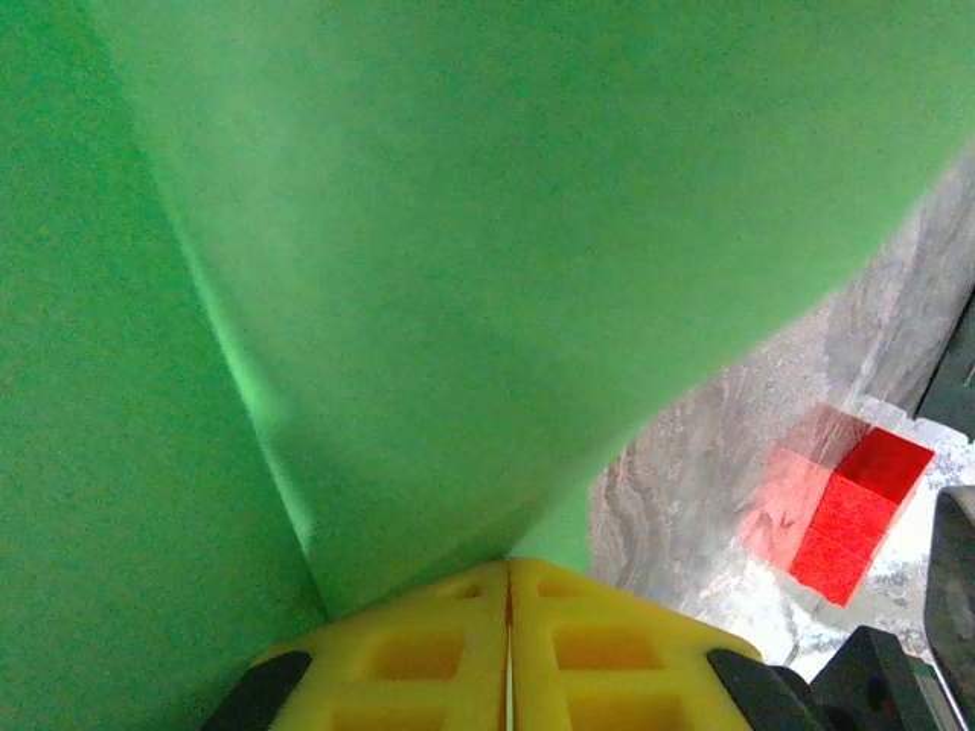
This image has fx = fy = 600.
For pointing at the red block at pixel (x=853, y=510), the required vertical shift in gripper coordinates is down.
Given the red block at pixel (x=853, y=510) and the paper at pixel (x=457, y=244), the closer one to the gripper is the paper.
